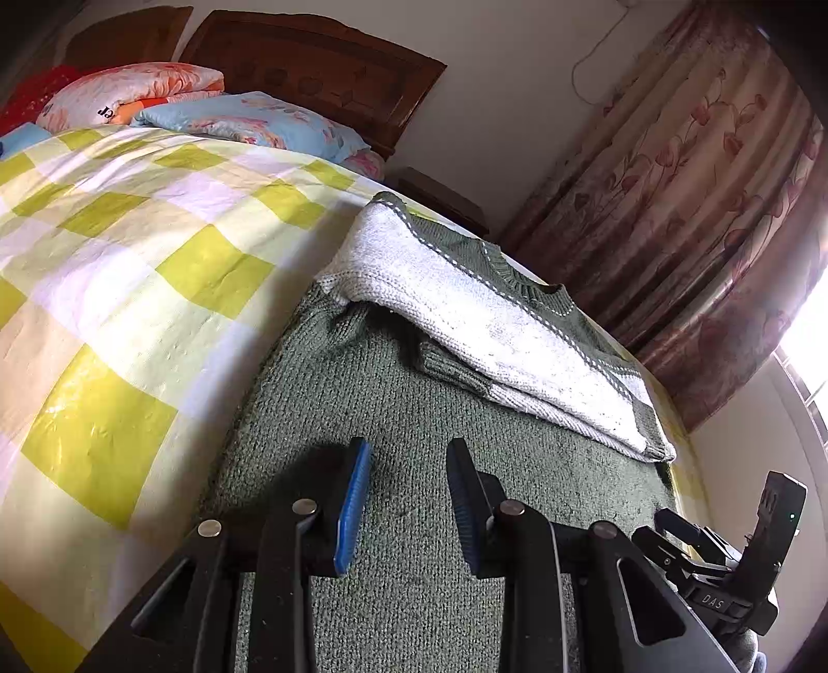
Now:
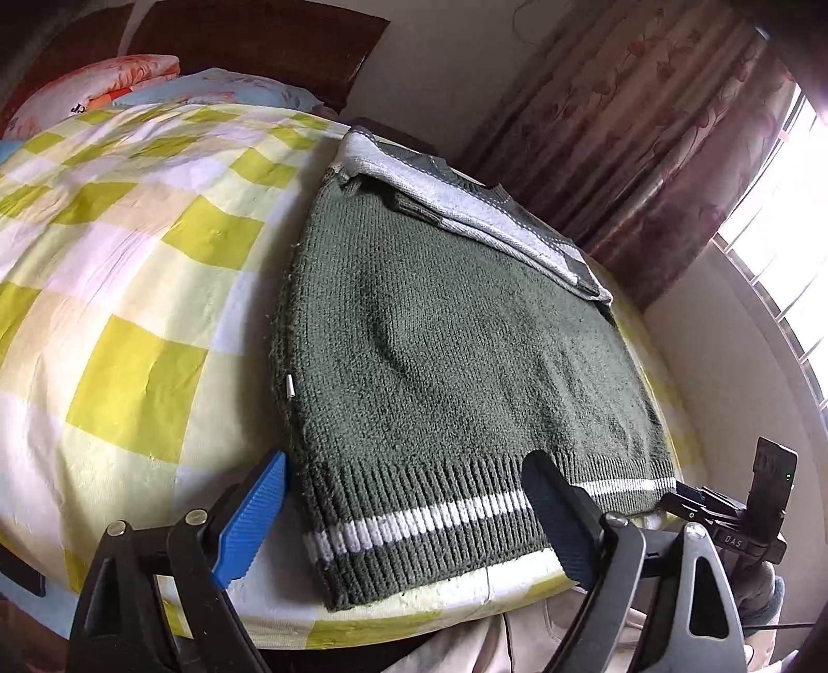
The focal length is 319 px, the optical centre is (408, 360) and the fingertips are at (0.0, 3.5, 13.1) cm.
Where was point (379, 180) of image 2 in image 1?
[396, 315]
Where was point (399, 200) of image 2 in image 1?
[426, 356]
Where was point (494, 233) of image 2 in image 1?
[563, 406]
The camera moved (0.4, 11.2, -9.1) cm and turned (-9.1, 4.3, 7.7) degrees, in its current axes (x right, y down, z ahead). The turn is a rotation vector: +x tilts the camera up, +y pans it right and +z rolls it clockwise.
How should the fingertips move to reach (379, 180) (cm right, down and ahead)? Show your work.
Match in image 1: (396, 315)
Lens distortion: too large to triangulate
Estimated depth ~ 26.0 cm
Right of the camera ~ -2.6 cm
Down from the camera ~ -16.6 cm
Offset = (right, down, depth) - fingertips = (-2.6, -16.6, 26.0) - (0.0, 3.5, 13.1) = (-2.6, -20.1, 12.9) cm
Is that point where the fingertips would close? no
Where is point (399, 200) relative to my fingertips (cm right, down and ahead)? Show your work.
Match in image 1: (426, 356)
Lens distortion: too large to triangulate
Estimated depth ~ 25.0 cm
Right of the camera ~ -0.8 cm
Down from the camera ~ -13.8 cm
Offset = (right, down, depth) - fingertips = (-0.8, -13.8, 25.0) - (0.0, 3.5, 13.1) = (-0.8, -17.3, 11.9) cm
Is that point where the fingertips would close? no
